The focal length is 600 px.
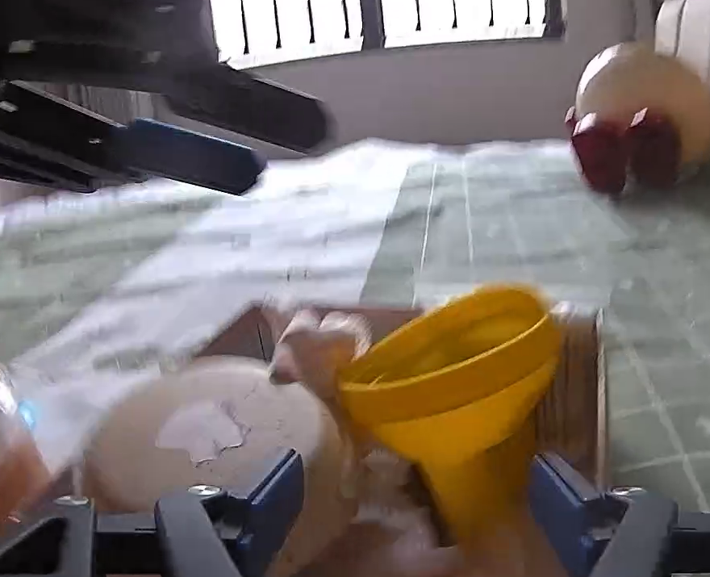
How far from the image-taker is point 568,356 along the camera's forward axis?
249 millimetres

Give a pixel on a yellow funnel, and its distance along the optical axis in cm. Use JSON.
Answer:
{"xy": [463, 381], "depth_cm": 17.7}

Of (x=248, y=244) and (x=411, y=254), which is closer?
(x=411, y=254)

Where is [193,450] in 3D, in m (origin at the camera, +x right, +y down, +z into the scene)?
(-0.053, 0.051, 0.184)

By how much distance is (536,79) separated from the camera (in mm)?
1929

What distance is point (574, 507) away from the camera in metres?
0.090

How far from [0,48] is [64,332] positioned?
0.476 metres

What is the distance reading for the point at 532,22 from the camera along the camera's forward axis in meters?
1.919

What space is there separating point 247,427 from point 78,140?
0.110 m

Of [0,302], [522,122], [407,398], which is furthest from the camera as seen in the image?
[522,122]

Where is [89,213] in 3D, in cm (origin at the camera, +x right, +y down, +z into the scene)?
(-53.1, -15.3, 111.5)

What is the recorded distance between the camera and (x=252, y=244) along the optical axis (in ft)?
2.331

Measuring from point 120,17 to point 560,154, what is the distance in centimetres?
103.3

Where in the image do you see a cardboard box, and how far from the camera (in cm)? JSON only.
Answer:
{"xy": [580, 405], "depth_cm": 23.8}

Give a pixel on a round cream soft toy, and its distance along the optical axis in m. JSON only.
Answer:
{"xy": [213, 429], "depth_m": 0.192}

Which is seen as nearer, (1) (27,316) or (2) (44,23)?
(2) (44,23)

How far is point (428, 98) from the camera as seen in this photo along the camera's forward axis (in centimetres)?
203.2

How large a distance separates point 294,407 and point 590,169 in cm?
68.0

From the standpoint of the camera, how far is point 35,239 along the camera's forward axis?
975 mm

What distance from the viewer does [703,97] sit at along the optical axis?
0.703 metres
